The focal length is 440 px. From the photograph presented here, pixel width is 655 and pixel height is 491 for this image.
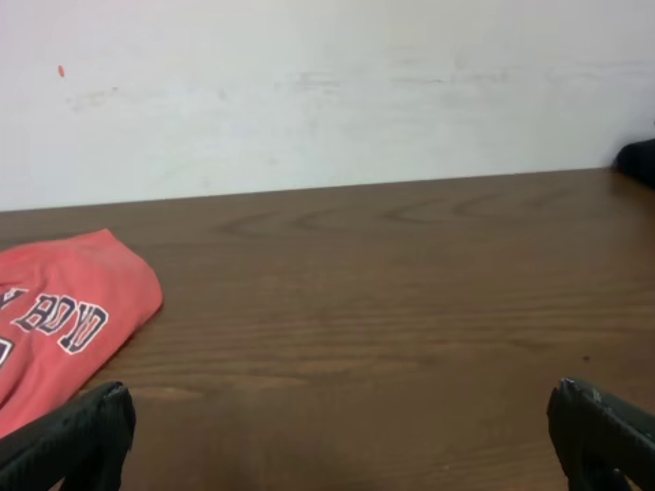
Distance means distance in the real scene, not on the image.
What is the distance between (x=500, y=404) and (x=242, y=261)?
0.282 metres

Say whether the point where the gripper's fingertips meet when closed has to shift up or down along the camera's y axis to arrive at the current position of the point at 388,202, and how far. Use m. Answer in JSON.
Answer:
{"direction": "up", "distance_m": 0.091}

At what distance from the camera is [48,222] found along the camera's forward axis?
1.824 feet

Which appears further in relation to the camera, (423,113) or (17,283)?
(423,113)

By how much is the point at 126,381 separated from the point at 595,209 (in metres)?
0.565

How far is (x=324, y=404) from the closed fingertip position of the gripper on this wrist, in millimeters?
225

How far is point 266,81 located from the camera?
551mm

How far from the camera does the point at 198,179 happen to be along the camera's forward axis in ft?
1.983

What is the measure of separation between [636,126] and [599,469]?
2.490 ft

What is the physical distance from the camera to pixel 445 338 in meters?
0.360

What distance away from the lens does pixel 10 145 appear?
55.0 centimetres

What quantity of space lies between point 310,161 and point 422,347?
1.120 ft

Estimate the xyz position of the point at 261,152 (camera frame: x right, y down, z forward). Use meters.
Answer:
(-0.088, -0.125, 0.597)

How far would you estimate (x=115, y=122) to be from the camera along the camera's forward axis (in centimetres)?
55.2

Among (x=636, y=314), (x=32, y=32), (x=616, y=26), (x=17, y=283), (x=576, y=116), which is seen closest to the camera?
(x=636, y=314)

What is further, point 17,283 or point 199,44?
point 199,44

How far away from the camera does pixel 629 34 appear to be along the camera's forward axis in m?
0.589

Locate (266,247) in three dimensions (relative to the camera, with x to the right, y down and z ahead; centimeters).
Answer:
(-6.6, 0.2, 49.1)

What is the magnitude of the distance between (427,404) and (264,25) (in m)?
0.450

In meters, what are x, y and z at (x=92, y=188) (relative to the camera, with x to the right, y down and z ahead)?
(-0.309, -0.074, 0.591)

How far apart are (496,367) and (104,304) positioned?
0.318 m

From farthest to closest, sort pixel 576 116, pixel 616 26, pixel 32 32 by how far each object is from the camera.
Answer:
pixel 576 116
pixel 616 26
pixel 32 32

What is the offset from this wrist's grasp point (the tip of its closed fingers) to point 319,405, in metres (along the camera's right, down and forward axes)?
(-0.007, 0.077, 0.211)

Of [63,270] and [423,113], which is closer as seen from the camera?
[63,270]

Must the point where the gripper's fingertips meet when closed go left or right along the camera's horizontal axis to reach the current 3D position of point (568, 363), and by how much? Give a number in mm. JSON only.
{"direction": "right", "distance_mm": 183}

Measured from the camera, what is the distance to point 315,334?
36.8 cm

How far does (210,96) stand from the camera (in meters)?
0.552
